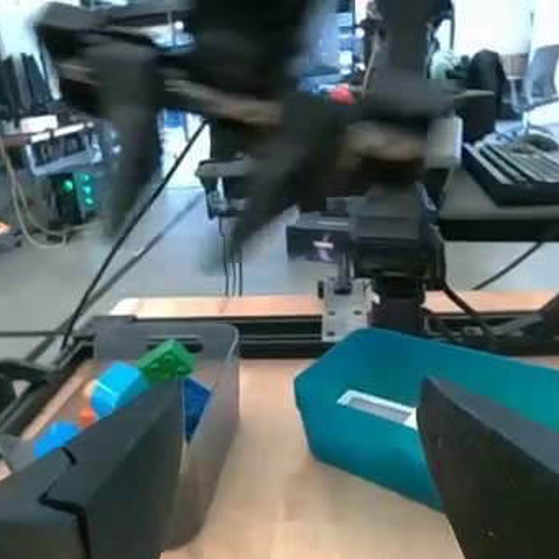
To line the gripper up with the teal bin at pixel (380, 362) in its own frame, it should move 0.112 meters right and 0.166 meters down.
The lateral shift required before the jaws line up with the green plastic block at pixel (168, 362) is 0.081 meters left.
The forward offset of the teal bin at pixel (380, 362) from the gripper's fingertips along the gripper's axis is 0.348 meters.
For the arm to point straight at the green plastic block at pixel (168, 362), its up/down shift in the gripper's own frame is 0.157 meters down.
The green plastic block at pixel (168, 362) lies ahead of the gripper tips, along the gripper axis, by 0.329 meters.
